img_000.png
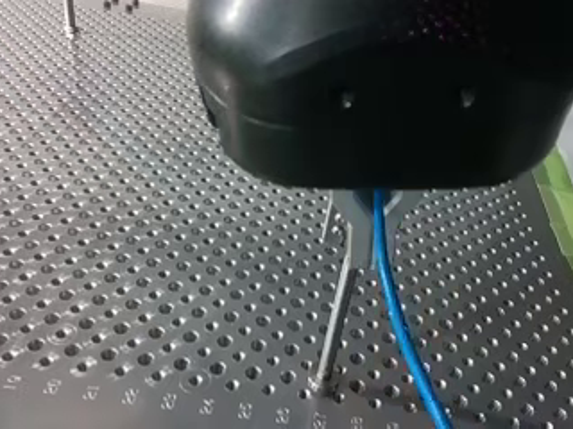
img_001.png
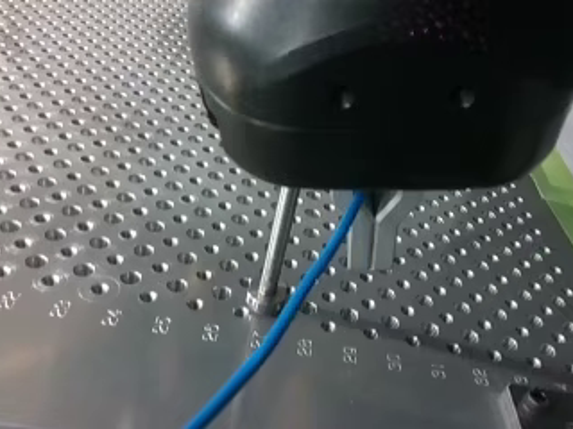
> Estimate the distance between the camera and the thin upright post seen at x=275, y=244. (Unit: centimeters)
About 22.8 cm.
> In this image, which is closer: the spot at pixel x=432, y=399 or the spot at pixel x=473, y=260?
The spot at pixel x=432, y=399.
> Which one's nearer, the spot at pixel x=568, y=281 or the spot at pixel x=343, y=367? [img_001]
The spot at pixel x=343, y=367.
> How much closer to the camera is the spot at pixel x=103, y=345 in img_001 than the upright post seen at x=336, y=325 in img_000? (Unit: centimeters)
6.4 cm.
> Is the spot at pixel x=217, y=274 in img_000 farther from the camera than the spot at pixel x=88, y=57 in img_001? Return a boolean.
False
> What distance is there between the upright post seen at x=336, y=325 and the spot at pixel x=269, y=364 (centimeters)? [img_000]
About 6.2 cm.
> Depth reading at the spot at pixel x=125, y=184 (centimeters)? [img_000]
About 44.7 cm.
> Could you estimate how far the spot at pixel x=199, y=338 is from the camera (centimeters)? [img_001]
About 22.5 cm.
